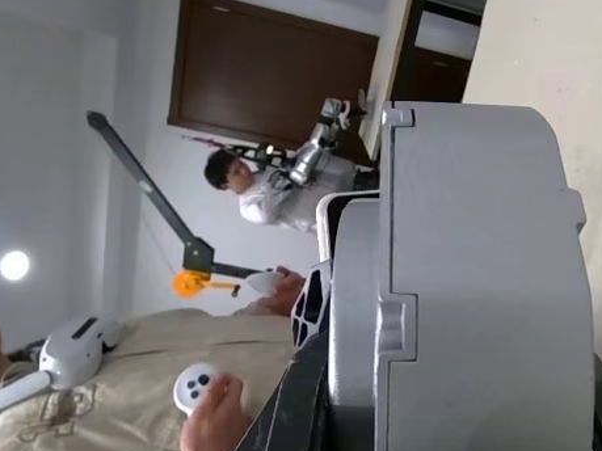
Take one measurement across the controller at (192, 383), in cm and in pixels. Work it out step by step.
Real span ≈ 5.3 cm
Edges: (177, 407), (206, 363)
Span in the image = sqrt((206 - 177)^2 + (407 - 363)^2) = 53 px
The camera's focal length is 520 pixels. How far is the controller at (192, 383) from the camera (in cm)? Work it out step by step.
Depth = focal length * real span / span in the image = 520 * 5.3 / 53 = 52.0 cm
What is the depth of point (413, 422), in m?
0.061
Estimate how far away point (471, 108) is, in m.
0.083
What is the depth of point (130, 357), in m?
0.675
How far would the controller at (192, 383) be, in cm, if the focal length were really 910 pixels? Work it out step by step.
Depth = focal length * real span / span in the image = 910 * 5.3 / 53 = 91.0 cm
